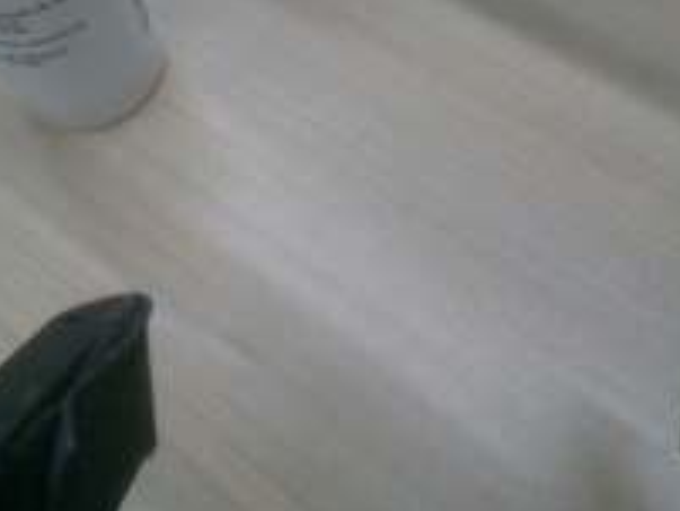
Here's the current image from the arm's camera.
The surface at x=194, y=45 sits 0.16 meters from the camera.
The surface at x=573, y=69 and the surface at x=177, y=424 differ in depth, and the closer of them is the surface at x=177, y=424.
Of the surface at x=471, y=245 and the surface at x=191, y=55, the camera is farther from the surface at x=191, y=55.
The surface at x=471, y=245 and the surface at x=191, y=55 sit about 0.07 meters from each other.
